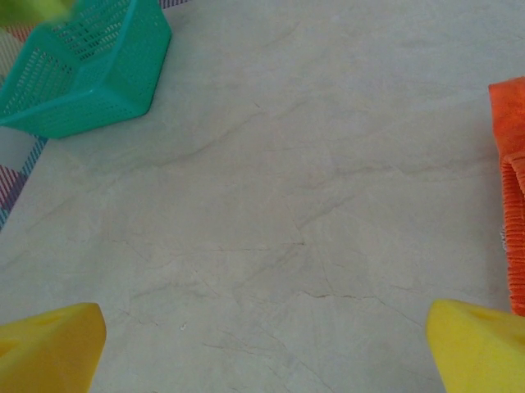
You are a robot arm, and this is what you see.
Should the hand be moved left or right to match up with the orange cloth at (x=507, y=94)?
Right for the orange cloth.
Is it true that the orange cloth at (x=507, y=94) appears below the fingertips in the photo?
No.
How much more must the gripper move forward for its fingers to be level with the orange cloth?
Still 177 millimetres.
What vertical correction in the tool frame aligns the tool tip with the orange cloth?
A correction of 37 millimetres up.
